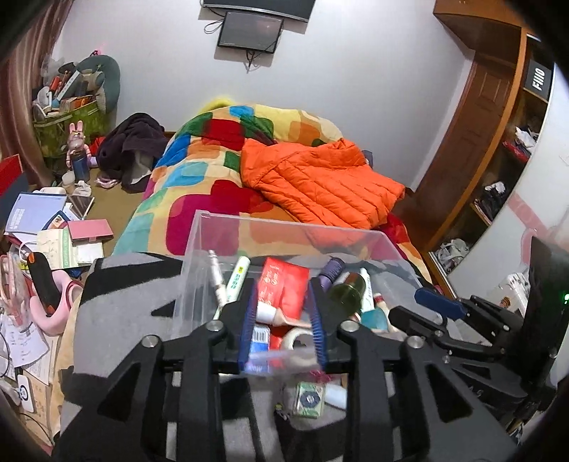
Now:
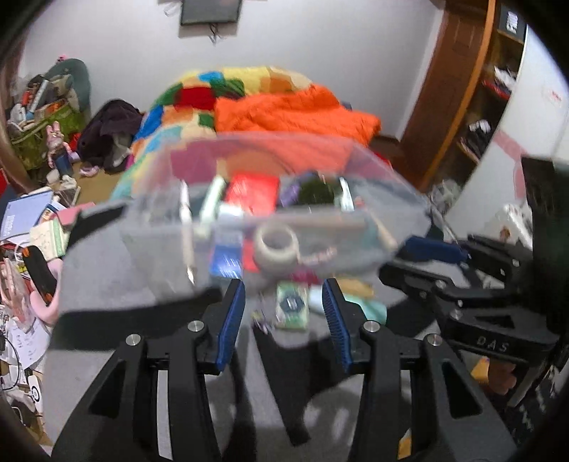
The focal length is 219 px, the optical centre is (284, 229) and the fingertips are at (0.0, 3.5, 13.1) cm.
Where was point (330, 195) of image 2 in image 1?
[355, 299]
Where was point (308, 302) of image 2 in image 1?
[323, 397]
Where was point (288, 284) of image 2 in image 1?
[308, 384]
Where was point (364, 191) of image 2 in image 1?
[382, 279]
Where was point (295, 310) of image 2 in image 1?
[312, 404]
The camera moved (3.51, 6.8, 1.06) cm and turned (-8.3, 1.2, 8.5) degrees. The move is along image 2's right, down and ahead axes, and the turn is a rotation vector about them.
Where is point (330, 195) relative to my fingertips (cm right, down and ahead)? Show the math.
In image 1: (355, 299)
Lens distortion: too large to triangulate
Depth ≈ 21.1 cm
Right of the camera = (x − centre x) × depth / focal length = (330 − 284) × 21.1 / 219 = 4.4 cm
Down from the camera = (y − centre y) × depth / focal length = (195 − 229) × 21.1 / 219 = -3.3 cm
Offset = (right, down, depth) − fingertips = (4.4, -3.3, 21.1) − (0.0, 3.5, 13.1) = (4.4, -6.8, 8.0) cm
Would the fingertips close on that exact spot? no
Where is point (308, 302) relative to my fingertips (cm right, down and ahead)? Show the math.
In image 1: (323, 397)
Lens distortion: too large to triangulate
Depth ≈ 16.9 cm
Right of the camera ≈ 1.9 cm
Down from the camera ≈ 5.9 cm
Offset = (right, down, depth) − fingertips = (1.9, 5.9, 16.9) − (0.0, 3.5, 13.1) = (1.9, 2.4, 3.8) cm
Would the fingertips close on that exact spot? no
